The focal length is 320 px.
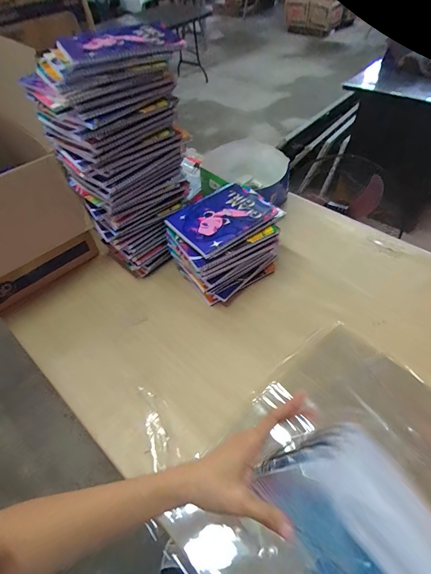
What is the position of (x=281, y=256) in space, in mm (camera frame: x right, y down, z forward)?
(171, -79, 825)

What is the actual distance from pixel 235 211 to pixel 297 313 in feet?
0.92

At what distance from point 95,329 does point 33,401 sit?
1.34m

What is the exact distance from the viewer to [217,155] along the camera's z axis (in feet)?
3.47

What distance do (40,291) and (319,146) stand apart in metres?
2.32

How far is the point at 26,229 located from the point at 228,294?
0.60 metres

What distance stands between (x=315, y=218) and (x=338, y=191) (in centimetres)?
164.3

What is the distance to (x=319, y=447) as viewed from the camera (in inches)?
10.35

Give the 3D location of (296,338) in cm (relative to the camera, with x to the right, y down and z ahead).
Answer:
(18.4, 11.9, 72.2)

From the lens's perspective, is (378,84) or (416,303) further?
(378,84)

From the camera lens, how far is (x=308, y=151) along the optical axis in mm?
2458

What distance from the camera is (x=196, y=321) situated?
2.423 feet

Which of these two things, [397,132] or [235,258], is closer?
[235,258]

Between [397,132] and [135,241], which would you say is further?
[397,132]

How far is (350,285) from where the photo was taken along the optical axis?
0.77 metres

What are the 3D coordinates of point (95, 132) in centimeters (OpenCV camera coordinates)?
(-20.2, -26.2, 53.6)

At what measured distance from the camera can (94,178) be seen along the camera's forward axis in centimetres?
60.8

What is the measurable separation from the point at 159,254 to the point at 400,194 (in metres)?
2.10

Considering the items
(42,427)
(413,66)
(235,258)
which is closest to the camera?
(235,258)

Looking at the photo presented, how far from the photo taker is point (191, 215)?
0.70 m

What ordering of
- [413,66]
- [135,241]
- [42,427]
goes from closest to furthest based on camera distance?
[135,241] → [42,427] → [413,66]

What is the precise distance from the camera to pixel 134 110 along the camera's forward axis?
571 mm

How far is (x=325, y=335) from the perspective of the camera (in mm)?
686
